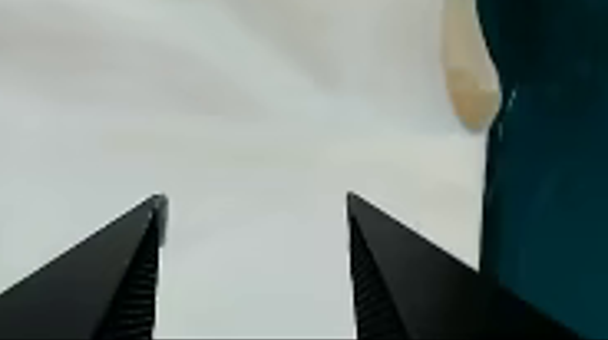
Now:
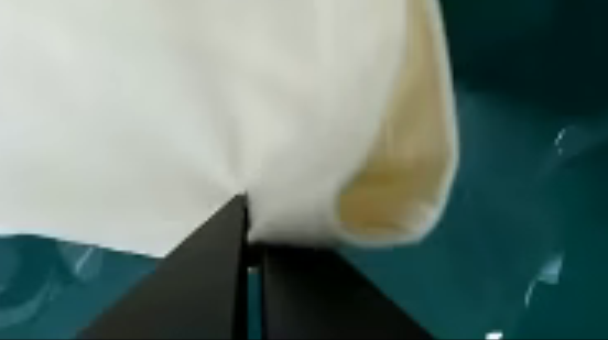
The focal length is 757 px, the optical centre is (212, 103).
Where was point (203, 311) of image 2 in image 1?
on the gripper
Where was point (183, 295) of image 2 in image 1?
on the gripper
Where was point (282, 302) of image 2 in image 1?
on the gripper
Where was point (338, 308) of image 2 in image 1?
on the gripper
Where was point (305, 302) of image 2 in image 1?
on the gripper
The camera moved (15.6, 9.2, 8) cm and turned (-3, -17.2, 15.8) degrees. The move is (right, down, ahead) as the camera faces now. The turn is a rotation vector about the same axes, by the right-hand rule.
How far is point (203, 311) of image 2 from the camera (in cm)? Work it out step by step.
Same point in image 1: it moves with the camera, so can't triangulate
Depth by eye ≈ 11.3 cm
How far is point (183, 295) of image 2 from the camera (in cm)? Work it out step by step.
Same point in image 1: it moves with the camera, so can't triangulate
Depth by eye ≈ 11.8 cm
